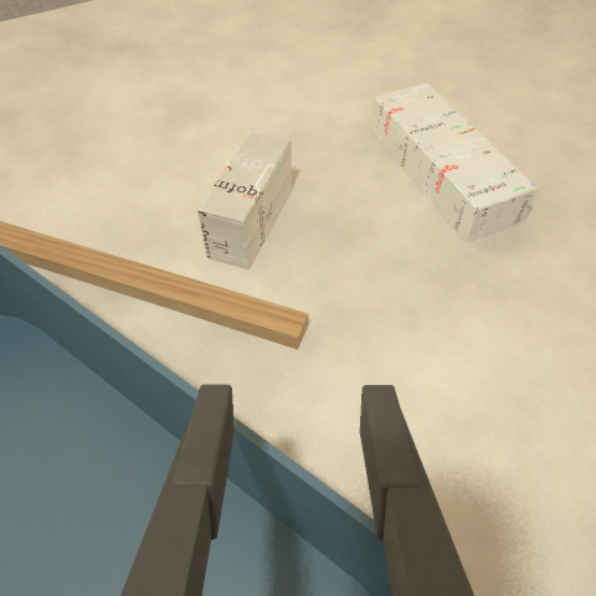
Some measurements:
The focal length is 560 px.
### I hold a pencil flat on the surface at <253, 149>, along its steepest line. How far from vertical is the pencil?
90 deg.

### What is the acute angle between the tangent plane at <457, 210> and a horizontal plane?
90 deg.

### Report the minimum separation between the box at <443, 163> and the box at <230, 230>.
69 millimeters.

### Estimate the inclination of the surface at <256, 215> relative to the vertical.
1 deg.

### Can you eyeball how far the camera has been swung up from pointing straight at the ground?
37 deg.

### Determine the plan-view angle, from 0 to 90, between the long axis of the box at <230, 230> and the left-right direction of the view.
70 deg.

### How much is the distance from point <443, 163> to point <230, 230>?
124 millimeters.

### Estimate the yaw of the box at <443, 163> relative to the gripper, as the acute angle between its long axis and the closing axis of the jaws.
66 deg.

